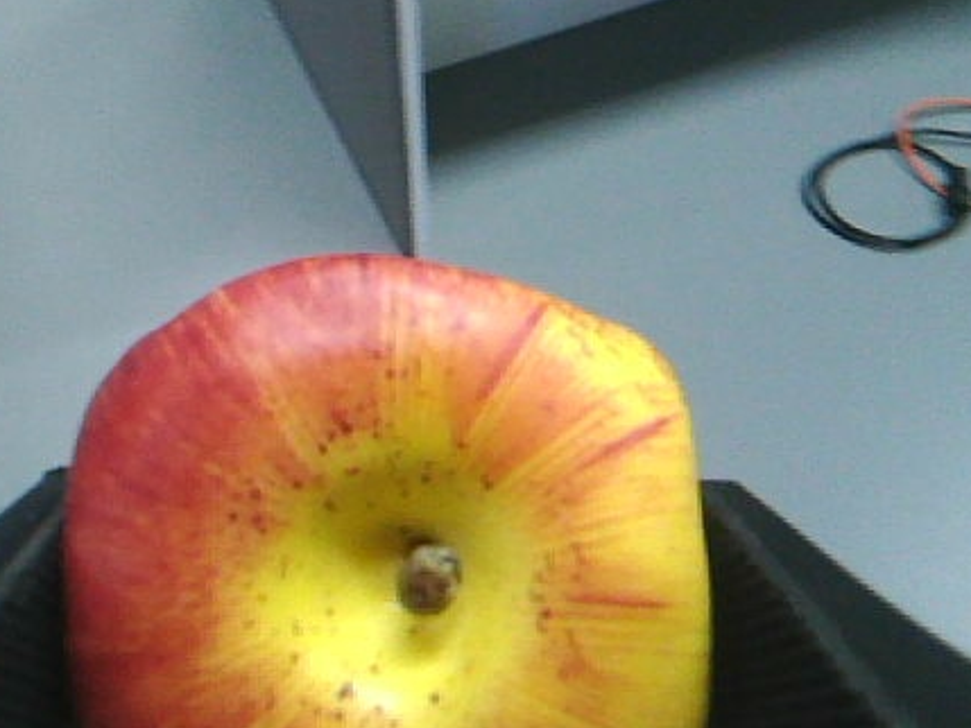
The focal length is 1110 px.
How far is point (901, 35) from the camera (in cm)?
160.0
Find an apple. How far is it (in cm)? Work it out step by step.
Position in the image: (392, 561)
Opposite edges: (69, 556), (705, 556)
Size in pixels = 705 - 69 = 636 px
Real size ≈ 6.3 cm
Depth = focal length · real size / size in pixels = 1110 · 6.3 / 636 = 11.0 cm
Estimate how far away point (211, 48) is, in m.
1.658
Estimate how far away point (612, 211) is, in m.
1.429
